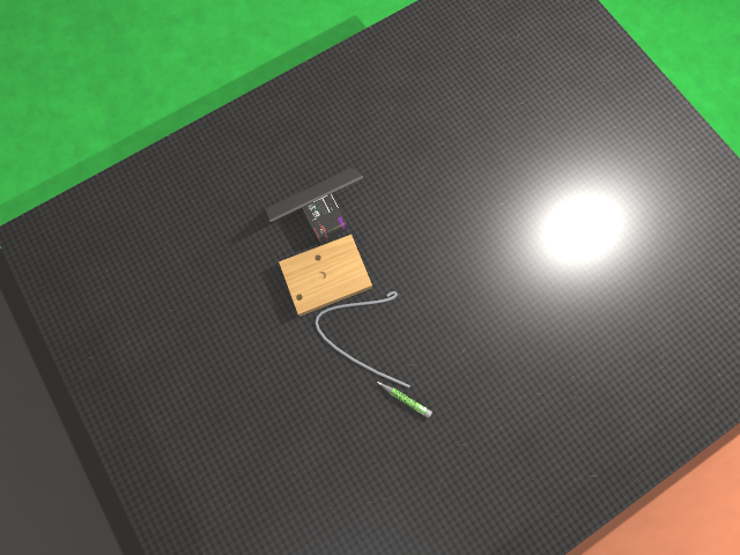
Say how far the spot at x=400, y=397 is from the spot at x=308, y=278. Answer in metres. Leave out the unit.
0.25
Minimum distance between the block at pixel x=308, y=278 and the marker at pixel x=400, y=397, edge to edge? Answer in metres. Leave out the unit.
0.15
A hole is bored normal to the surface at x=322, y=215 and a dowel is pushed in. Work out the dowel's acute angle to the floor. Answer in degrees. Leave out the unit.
90
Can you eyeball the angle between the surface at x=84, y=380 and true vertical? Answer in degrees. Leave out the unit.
90
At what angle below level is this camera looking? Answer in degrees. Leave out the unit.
77
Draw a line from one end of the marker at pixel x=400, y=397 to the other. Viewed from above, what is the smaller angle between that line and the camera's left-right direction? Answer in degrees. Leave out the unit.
31
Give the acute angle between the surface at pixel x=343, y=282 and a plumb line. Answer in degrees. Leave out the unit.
90
